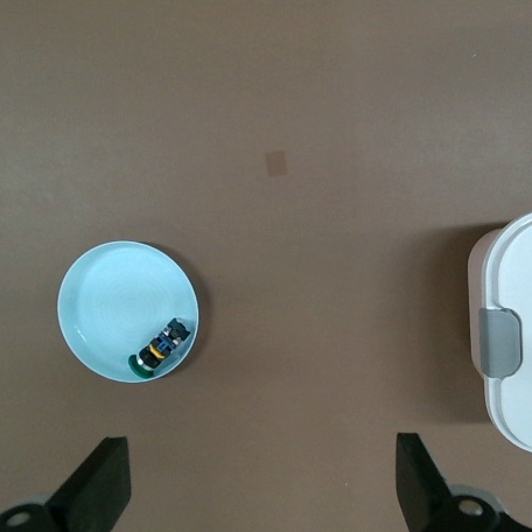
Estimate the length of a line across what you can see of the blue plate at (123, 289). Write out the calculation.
Real size ≈ 18.2 cm
Opposite edges: (127, 242), (127, 382)
Size in pixels = 382 − 242 = 140 px
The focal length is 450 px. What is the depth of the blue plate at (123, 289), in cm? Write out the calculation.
Distance = focal length × real size / size in pixels = 450 × 18.2 / 140 = 58.5 cm
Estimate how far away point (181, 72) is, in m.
0.55
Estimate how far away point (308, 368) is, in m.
0.59
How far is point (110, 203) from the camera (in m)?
0.58
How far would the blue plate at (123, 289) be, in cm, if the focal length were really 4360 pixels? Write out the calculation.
Distance = focal length × real size / size in pixels = 4360 × 18.2 / 140 = 566.8 cm
